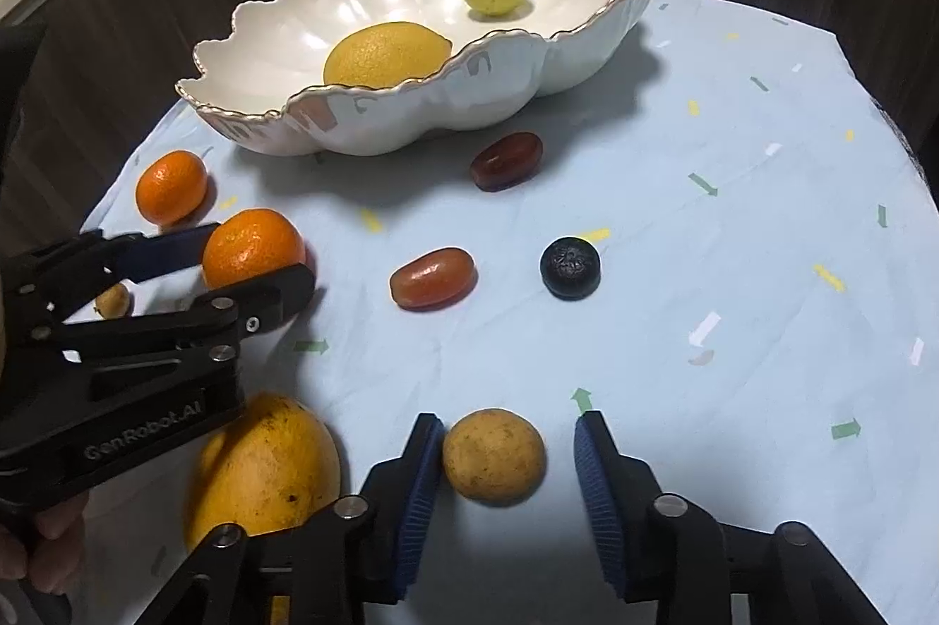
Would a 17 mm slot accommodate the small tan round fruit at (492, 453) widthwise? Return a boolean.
false
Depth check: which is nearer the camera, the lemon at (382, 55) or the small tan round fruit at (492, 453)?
the small tan round fruit
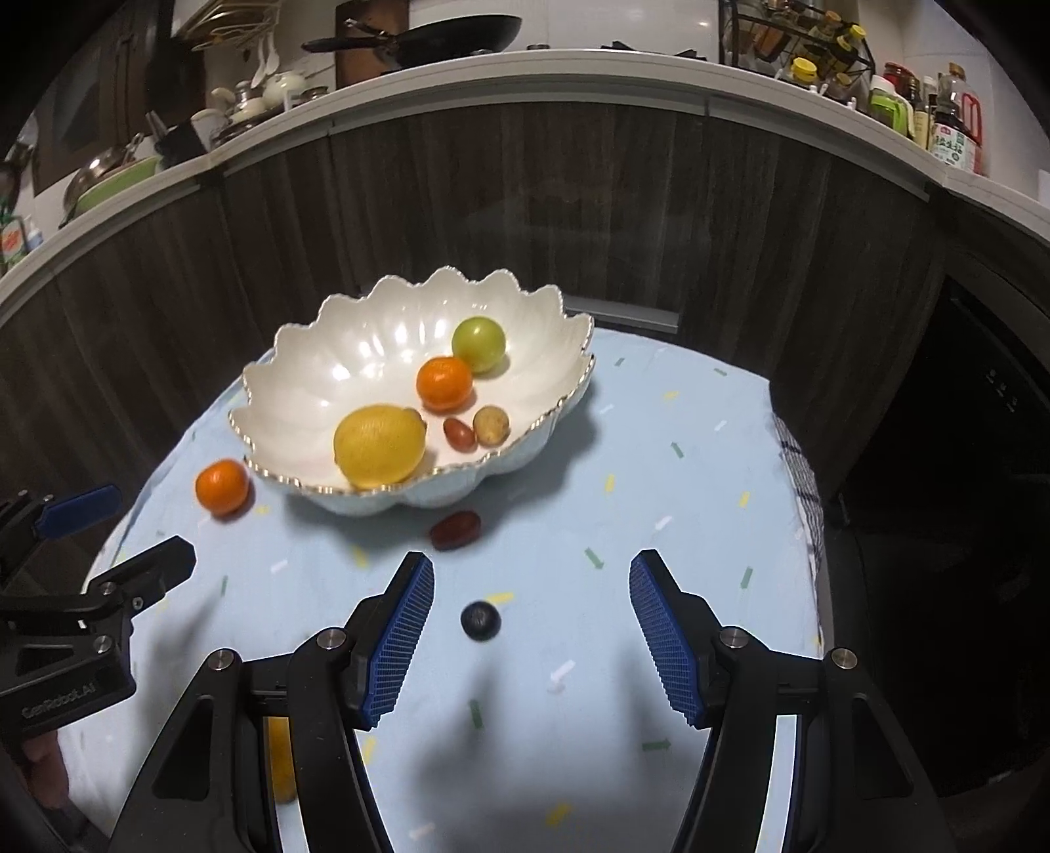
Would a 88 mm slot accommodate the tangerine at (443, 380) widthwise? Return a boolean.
true
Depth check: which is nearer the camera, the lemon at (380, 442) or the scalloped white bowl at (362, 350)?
the lemon
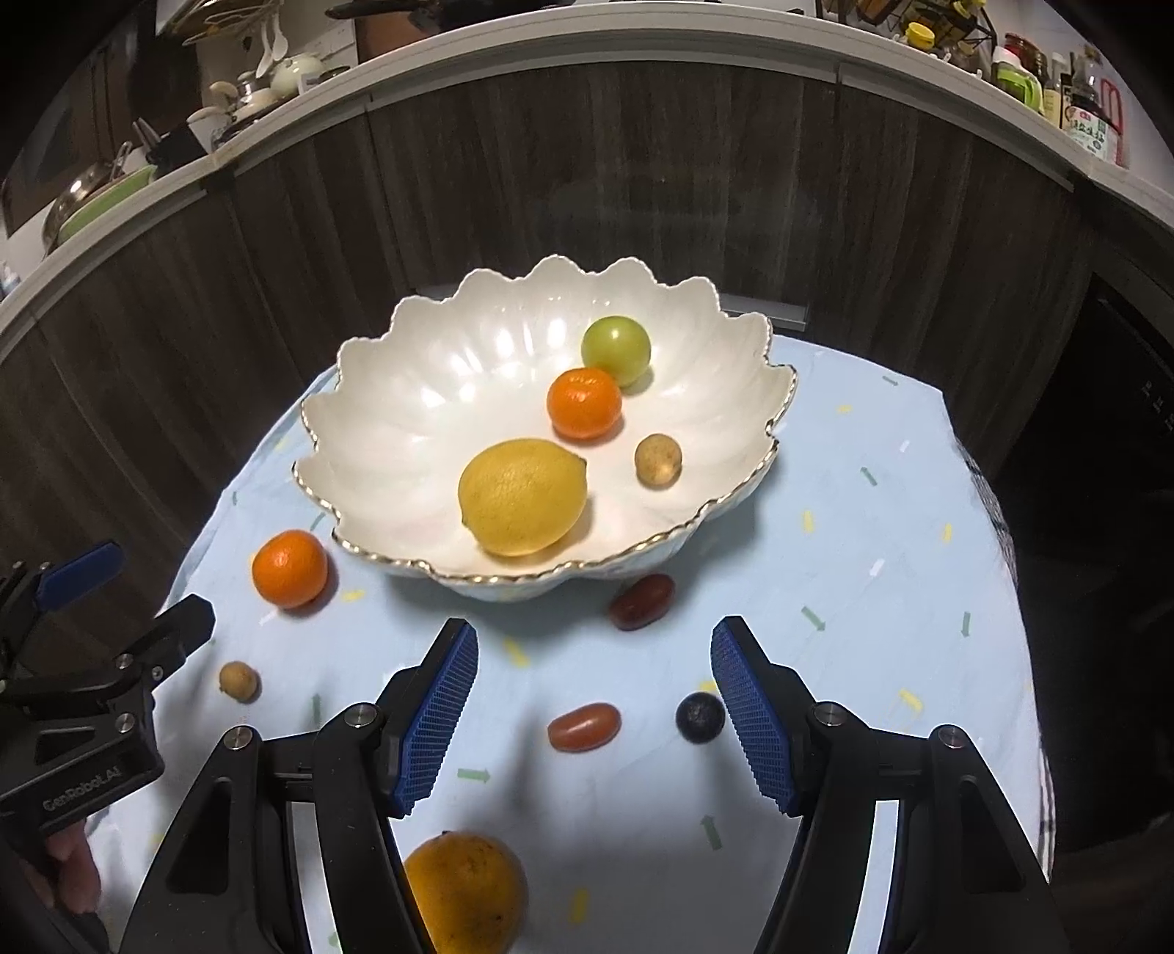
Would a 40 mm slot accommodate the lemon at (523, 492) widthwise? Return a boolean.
false
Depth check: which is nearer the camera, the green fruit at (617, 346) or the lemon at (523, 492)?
the lemon
